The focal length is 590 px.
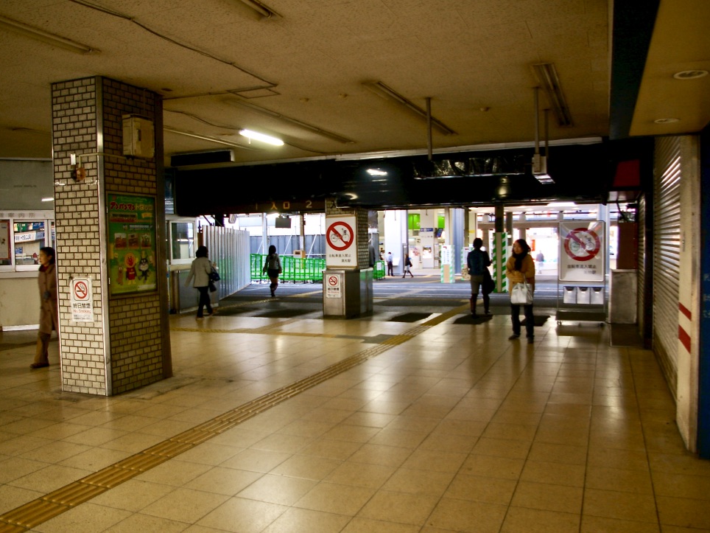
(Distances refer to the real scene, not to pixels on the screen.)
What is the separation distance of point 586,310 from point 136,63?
860 centimetres

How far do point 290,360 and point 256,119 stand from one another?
3.49m

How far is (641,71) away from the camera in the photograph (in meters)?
2.90

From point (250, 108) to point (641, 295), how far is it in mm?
6556

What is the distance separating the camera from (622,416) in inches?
210

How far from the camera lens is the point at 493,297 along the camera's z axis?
16.5 m

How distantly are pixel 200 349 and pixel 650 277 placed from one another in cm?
684

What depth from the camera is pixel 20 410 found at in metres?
5.93

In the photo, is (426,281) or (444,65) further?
(426,281)

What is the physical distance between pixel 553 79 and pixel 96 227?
5.32 meters

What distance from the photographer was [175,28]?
4.98m

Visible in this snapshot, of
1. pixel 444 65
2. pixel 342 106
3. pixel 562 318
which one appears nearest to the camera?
pixel 444 65

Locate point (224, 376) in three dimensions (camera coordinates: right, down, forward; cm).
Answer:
(-160, 135, 725)

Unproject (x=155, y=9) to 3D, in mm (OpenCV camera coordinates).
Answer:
(-1545, -1986, 4569)

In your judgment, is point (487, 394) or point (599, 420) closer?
point (599, 420)

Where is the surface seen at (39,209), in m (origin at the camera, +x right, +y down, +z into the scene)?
(-6.30, -1.13, 11.83)

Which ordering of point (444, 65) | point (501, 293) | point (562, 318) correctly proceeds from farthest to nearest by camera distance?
point (501, 293) > point (562, 318) > point (444, 65)

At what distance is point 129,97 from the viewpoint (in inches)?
262

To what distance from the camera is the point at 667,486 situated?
3810 millimetres

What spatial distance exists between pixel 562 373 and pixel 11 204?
10.5 metres

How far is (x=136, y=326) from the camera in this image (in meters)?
6.71

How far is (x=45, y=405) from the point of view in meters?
6.10

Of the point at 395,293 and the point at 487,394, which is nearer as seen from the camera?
the point at 487,394
